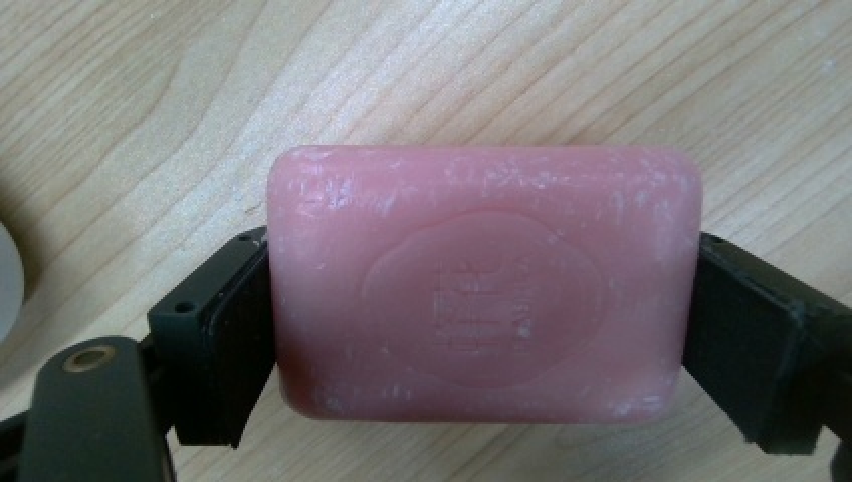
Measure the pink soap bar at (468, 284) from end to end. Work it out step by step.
True span ≈ 6.8 cm
Opposite edges: (274, 284), (690, 284)
Span in the image = 690 - 274 = 416 px
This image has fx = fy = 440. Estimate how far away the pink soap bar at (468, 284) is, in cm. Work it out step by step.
Depth = focal length × true span / span in the image = 440 × 6.8 / 416 = 7.2 cm
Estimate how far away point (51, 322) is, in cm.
11.1
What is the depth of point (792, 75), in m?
0.095
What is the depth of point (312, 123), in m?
0.100
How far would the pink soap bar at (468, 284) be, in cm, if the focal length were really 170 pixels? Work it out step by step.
Depth = focal length × true span / span in the image = 170 × 6.8 / 416 = 2.8 cm
